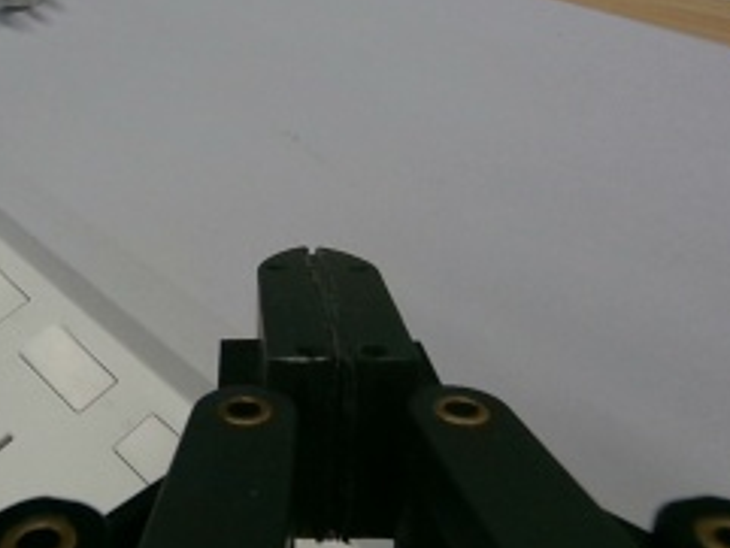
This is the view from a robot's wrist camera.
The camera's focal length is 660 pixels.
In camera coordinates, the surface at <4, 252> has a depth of 7.8 inches.
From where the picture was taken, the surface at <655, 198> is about 10.3 inches away.
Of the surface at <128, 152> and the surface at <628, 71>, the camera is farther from the surface at <628, 71>.
